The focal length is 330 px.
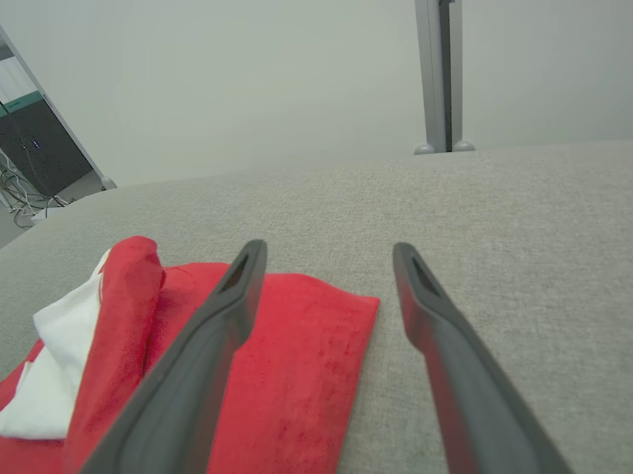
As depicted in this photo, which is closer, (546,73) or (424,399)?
(424,399)

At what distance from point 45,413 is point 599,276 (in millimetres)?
299

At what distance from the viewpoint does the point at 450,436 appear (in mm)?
63

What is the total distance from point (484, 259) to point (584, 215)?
7.9 cm

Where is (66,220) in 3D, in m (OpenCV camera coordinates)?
(-0.366, -0.025, 0.484)

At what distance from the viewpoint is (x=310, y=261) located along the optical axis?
0.775 ft

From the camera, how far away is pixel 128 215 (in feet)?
1.371

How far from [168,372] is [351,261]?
16.9 centimetres

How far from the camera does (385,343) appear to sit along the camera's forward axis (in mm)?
167

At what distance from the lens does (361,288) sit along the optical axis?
0.201 m

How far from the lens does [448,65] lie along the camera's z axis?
1.720 ft

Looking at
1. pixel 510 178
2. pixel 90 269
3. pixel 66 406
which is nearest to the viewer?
pixel 66 406

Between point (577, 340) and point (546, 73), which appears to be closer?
point (577, 340)

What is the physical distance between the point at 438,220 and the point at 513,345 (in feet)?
0.354

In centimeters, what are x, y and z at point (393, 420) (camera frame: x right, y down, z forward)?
(3.4, 8.0, 13.8)

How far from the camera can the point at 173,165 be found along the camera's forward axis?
0.902m

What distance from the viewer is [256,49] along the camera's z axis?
0.609 metres

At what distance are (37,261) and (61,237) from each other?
0.173 feet

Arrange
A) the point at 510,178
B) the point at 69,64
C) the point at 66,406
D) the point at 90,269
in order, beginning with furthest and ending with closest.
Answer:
the point at 69,64 > the point at 90,269 > the point at 510,178 > the point at 66,406

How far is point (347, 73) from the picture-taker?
0.581 m

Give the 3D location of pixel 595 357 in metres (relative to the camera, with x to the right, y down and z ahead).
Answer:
(0.122, 0.053, 0.132)

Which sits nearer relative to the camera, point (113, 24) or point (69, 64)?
point (113, 24)

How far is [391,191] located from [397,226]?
5.9cm
